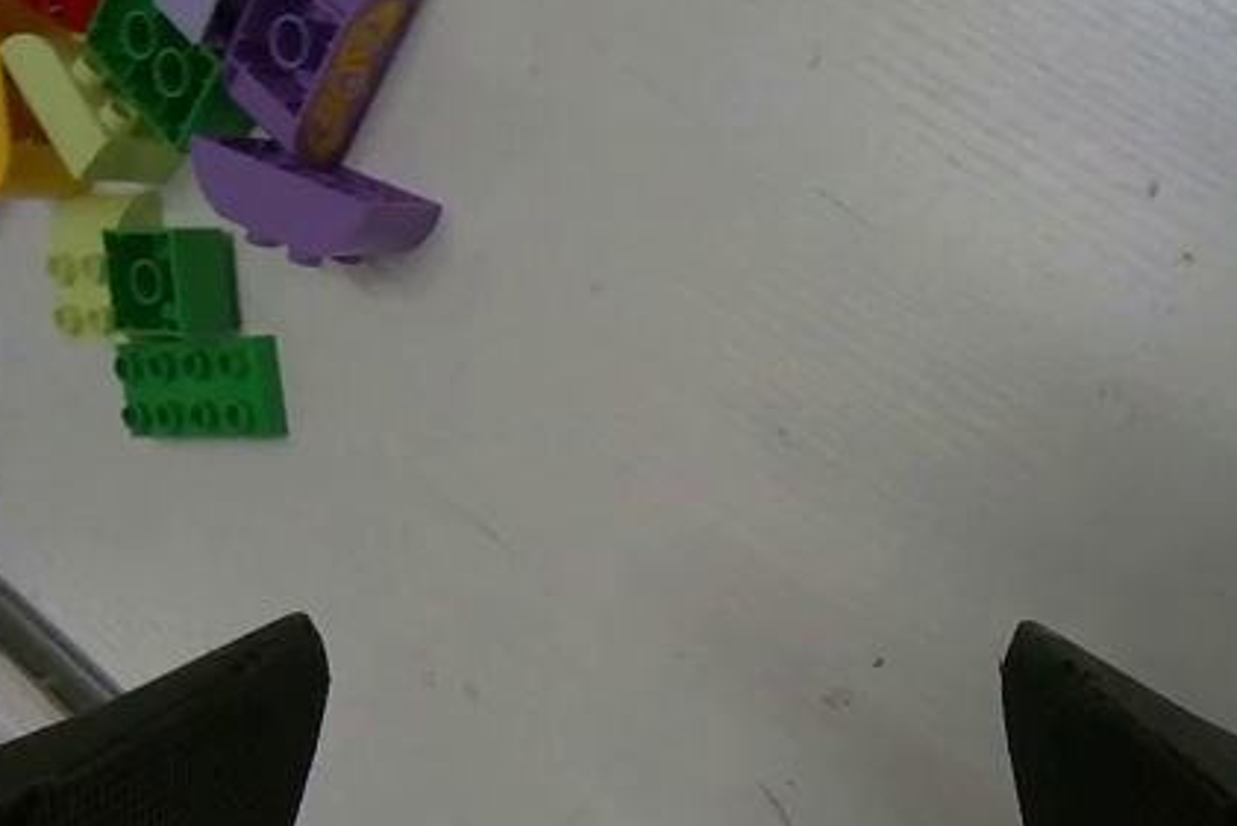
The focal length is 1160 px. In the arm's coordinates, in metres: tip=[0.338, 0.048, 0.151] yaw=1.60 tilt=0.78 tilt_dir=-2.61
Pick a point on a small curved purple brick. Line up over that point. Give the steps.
Small curved purple brick: pixel (292, 207)
Going straight down, the gripper lands at: (940, 475)
Offset right in the picture ≈ -0.168 m
Offset up in the picture ≈ 0.062 m
Picture right, in the arm's axes = (cos(yaw), sin(yaw)) = (cos(1.60), sin(1.60)) = (-0.029, 1.000)
Picture up, in the arm's axes = (-sin(yaw), cos(yaw)) = (-1.000, -0.029)
Move = offset right × picture right + offset up × picture up = -0.168 × (-0.029, 1.000) + 0.062 × (-1.000, -0.029) = (-0.057, -0.170) m
Target = tip + move = (0.338, 0.048) + (-0.057, -0.170) = (0.281, -0.122) m
Distance to move = √((-0.057)² + (-0.170)²) = 0.179 m
Lined up before moving (within 0.02 m)? 0.179 ≥ 0.02, so no
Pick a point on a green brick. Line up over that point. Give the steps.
Green brick: pixel (189, 386)
Going straight down, the gripper lands at: (940, 475)
Offset right in the picture ≈ -0.242 m
Offset up in the picture ≈ 0.009 m
Picture right, in the arm's axes = (cos(yaw), sin(yaw)) = (cos(1.60), sin(1.60)) = (-0.029, 1.000)
Picture up, in the arm's axes = (-sin(yaw), cos(yaw)) = (-1.000, -0.029)
Move = offset right × picture right + offset up × picture up = -0.242 × (-0.029, 1.000) + 0.009 × (-1.000, -0.029) = (-0.002, -0.242) m
Target = tip + move = (0.338, 0.048) + (-0.002, -0.242) = (0.336, -0.194) m
Distance to move = √((-0.002)² + (-0.242)²) = 0.242 m
Lined up before moving (within 0.02 m)? 0.242 ≥ 0.02, so no
